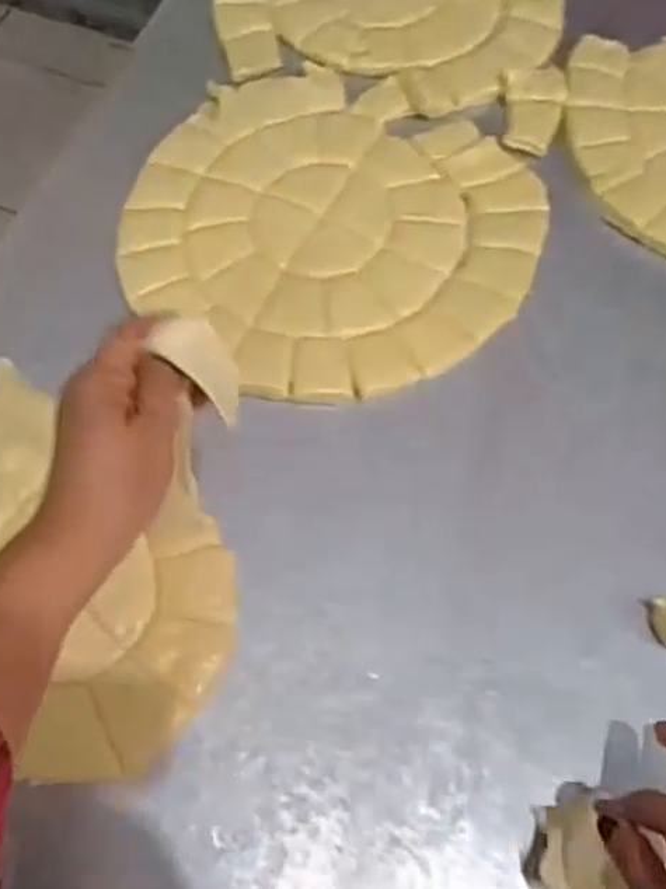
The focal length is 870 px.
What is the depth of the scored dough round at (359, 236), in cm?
67.5
